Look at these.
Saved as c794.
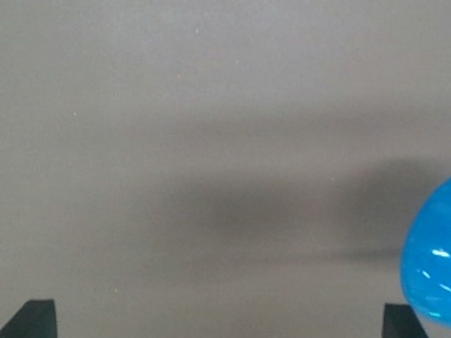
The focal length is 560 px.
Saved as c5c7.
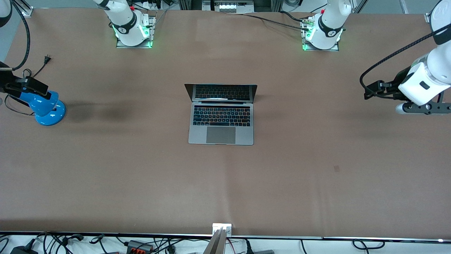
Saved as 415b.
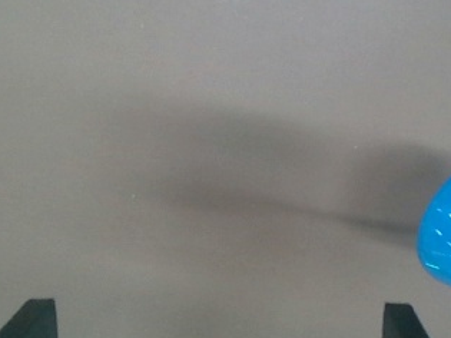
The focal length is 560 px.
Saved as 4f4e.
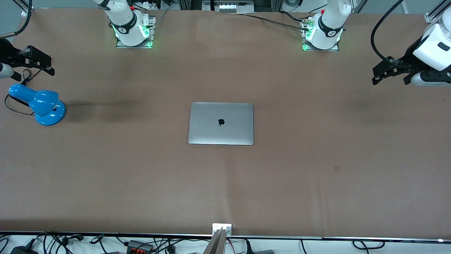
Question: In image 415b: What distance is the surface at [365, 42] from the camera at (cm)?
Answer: 57.8

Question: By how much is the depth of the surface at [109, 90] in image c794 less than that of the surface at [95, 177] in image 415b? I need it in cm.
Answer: 8.5

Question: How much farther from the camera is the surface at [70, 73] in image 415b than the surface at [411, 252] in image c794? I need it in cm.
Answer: 25.5

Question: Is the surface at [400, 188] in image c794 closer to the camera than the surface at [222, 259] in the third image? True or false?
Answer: true

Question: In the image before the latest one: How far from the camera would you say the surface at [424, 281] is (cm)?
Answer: 64.9

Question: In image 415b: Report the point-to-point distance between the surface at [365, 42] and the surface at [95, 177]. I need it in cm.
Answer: 33.7

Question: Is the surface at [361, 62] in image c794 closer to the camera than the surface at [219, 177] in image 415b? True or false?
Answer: true

